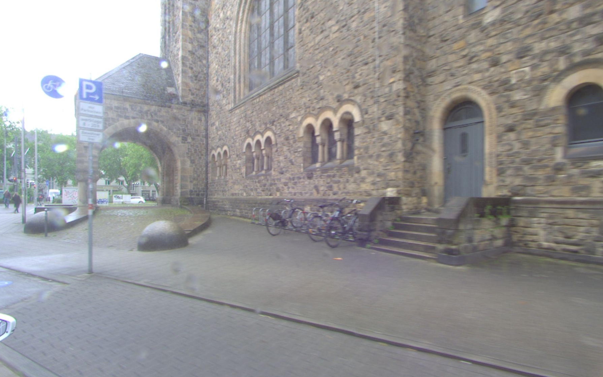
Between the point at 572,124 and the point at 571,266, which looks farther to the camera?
the point at 572,124

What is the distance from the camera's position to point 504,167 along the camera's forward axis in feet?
24.6

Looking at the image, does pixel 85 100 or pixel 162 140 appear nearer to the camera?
pixel 85 100

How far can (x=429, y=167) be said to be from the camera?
9156 mm

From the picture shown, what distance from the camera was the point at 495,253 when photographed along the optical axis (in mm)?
6800

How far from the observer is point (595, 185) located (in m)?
6.12

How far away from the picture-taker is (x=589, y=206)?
614 cm

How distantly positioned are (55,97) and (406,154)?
767 centimetres

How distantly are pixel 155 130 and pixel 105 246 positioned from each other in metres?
12.5

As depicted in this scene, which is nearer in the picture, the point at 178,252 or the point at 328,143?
the point at 178,252

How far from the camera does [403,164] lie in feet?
28.4

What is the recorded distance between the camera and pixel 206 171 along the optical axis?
72.0 feet

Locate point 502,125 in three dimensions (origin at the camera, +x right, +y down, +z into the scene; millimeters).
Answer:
(4649, -1409, 7572)

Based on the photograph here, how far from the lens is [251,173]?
16.9 m

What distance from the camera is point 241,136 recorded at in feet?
57.6

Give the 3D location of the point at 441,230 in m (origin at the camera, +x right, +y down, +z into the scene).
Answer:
(2.71, 0.78, 6.32)

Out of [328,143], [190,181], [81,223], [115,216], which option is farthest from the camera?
[190,181]

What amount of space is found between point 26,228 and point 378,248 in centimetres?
1288

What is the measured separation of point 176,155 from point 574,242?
20.6 m

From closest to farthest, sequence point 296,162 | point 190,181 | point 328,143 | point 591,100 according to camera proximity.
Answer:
point 591,100 → point 328,143 → point 296,162 → point 190,181

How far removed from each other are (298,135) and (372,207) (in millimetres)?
5669

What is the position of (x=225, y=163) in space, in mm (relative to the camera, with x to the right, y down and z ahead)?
(-4545, -1418, 19749)

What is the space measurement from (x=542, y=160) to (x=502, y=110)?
142 cm
